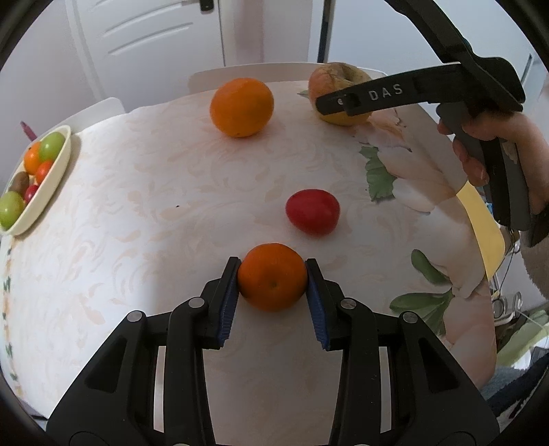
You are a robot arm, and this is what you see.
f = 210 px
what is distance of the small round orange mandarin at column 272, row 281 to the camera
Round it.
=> 9 cm
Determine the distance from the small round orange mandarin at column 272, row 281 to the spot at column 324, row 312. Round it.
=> 3 cm
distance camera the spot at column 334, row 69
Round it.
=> 16 cm
